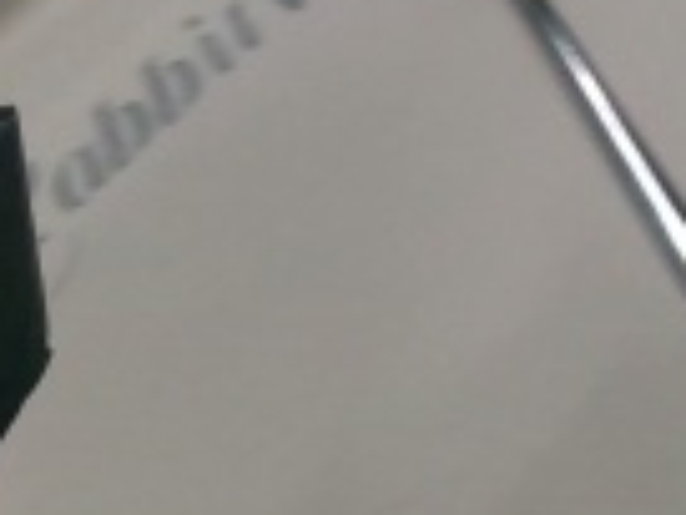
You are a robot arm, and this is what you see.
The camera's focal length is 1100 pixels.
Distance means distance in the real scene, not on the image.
The direct distance between the point at [406, 88] and the point at [441, 355] works out to six centimetres.
Relative to the camera, the point at [562, 47] sits at a depth of twenty-one centimetres.
The point at [168, 189] has a depth from the camera of twenty-two centimetres.
Along the camera's viewing axis, the point at [133, 108] is twenty-three centimetres out.
